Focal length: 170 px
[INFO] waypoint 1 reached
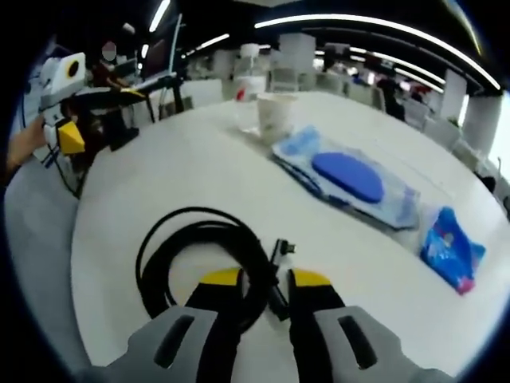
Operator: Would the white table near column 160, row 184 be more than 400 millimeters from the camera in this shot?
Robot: no
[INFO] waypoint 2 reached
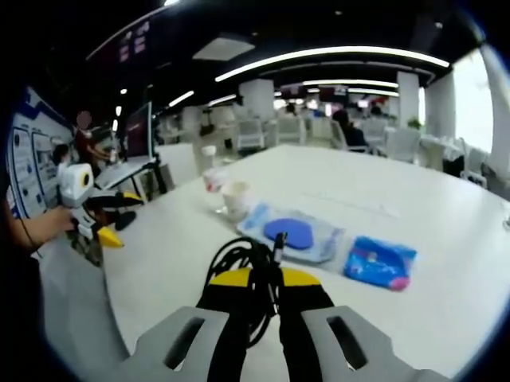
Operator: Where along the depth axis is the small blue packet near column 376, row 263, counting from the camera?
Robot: 222 millimeters
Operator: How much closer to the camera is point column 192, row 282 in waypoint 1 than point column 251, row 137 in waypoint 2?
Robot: 2860 millimeters
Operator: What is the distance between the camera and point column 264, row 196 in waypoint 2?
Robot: 509 millimeters
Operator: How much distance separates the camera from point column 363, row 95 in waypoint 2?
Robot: 3884 millimeters
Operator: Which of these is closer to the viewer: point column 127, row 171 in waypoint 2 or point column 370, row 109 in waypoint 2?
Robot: point column 127, row 171 in waypoint 2
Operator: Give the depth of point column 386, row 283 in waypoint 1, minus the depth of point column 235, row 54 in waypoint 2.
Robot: -2630 millimeters
